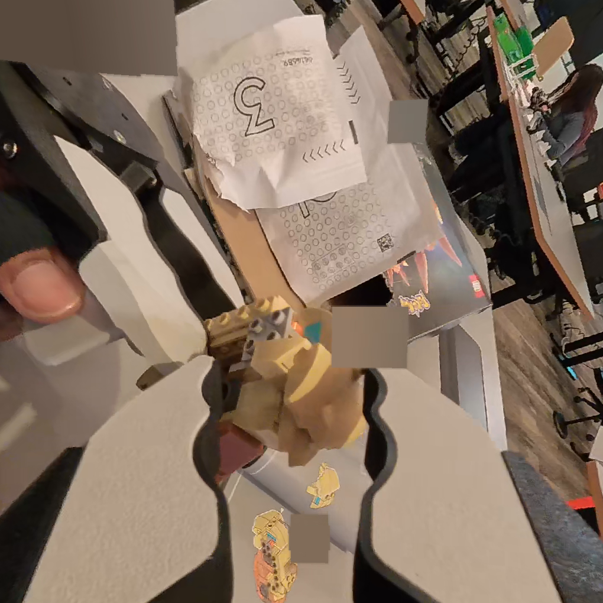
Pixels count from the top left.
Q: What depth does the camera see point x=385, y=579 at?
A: 2.5 inches
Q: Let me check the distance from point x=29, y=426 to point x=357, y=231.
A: 10.7 inches
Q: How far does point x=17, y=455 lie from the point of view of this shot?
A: 8.7 inches
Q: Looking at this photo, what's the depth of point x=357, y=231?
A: 15.7 inches
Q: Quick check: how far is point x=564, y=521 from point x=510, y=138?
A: 129.4 inches
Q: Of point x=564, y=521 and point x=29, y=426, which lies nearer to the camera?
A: Point x=564, y=521
